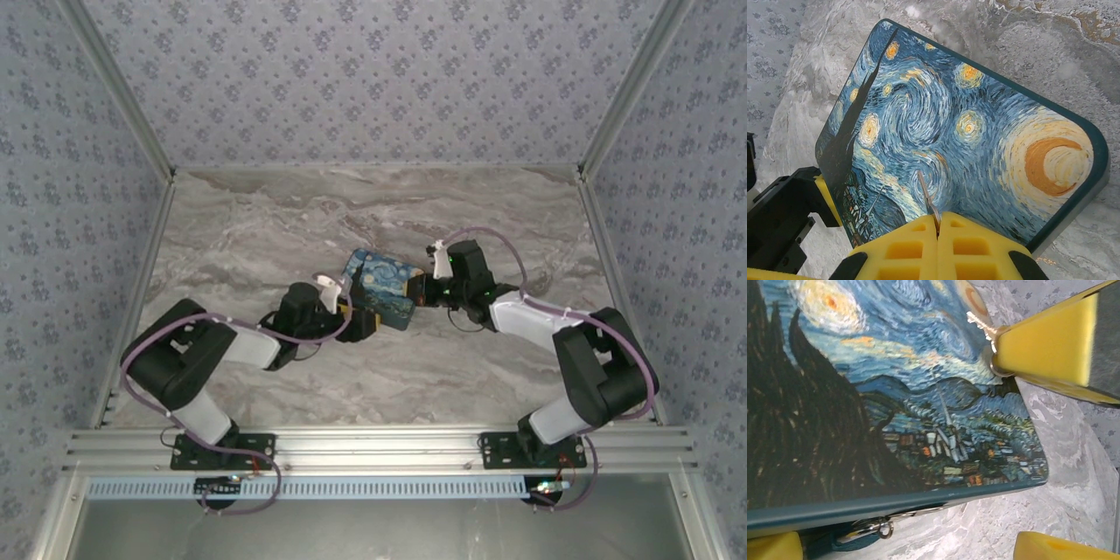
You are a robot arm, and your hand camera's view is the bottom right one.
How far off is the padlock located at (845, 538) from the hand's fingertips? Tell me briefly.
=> Right now, the padlock located at (845, 538) is 2.4 centimeters from the gripper tips.
